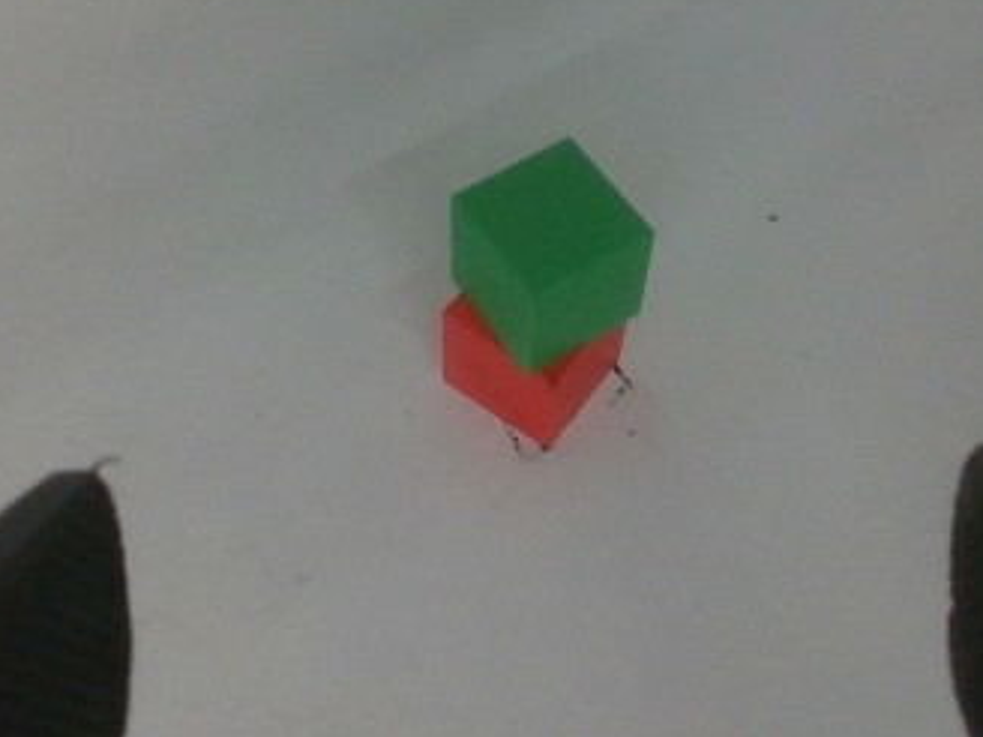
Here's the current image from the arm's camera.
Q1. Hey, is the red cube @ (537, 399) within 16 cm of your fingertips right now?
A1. No

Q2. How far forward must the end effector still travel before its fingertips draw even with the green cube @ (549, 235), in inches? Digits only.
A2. 12.5

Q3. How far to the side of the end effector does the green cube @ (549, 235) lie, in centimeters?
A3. right by 1.5

